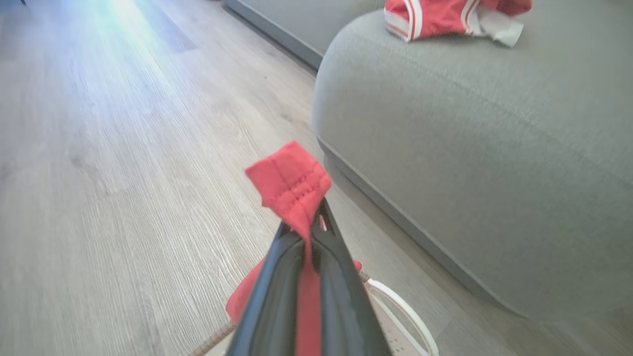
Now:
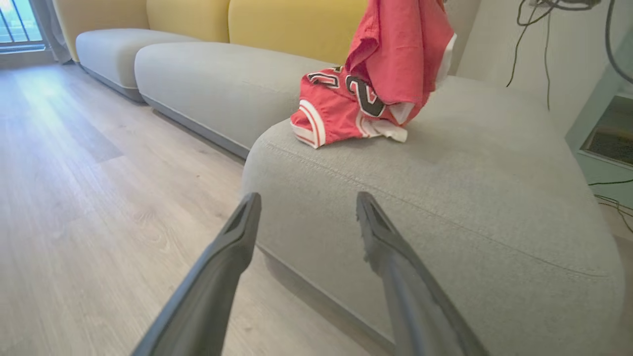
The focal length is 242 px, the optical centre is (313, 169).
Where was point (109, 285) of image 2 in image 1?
[193, 156]
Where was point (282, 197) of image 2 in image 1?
[360, 93]
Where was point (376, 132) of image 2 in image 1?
[481, 31]
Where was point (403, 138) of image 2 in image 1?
[512, 42]
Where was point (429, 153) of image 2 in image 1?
[537, 62]
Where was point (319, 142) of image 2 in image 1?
[413, 35]
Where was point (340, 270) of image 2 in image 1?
[404, 170]
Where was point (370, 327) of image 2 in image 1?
[417, 227]
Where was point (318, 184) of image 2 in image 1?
[403, 80]
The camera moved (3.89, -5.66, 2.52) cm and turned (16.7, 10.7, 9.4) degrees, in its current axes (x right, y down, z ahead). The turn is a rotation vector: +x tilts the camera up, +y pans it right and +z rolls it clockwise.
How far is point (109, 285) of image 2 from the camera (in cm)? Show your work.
Match in image 1: (193, 156)
Lens distortion: too large to triangulate
Estimated depth ≈ 51.5 cm
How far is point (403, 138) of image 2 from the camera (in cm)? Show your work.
Match in image 1: (512, 42)
Lens distortion: too large to triangulate
Estimated depth ≈ 36.4 cm
